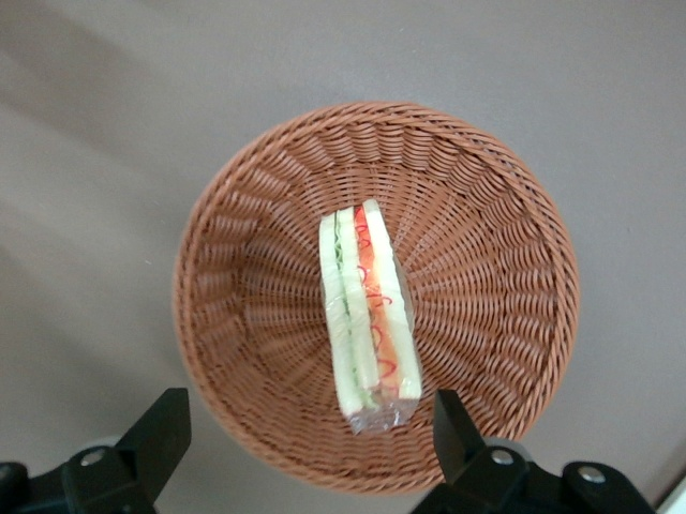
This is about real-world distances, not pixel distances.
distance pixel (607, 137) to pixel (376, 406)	28cm.
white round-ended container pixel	Can't see any white round-ended container.
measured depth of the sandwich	26cm.
